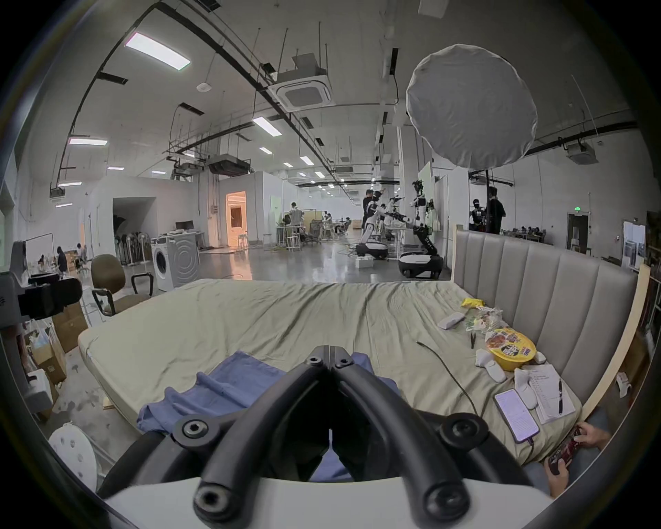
<question>Which has the larger distance to the camera, the surface at (475, 164) or the surface at (231, 165)?</question>
<answer>surface at (231, 165)</answer>
<question>dist the surface at (231, 165) to the surface at (220, 168), in m? Digits only.</question>
<answer>0.44</answer>
<question>3 metres — is the surface at (416, 176) closer than that to the camera? (Y/N)</question>
<answer>N</answer>
<question>In this image, is the surface at (241, 238) over 3 metres away from the camera? (Y/N)</question>
<answer>Y</answer>
<question>Need to know if the surface at (269, 116) is further from the camera than the surface at (220, 168). (Y/N)</question>
<answer>N</answer>
<question>What's the distance to the surface at (278, 104) from the camera position, in m? Digits only.</question>
<answer>3.57</answer>
<question>Distance from the surface at (278, 104) to the surface at (269, 116), in m? Digits only.</question>
<answer>0.59</answer>
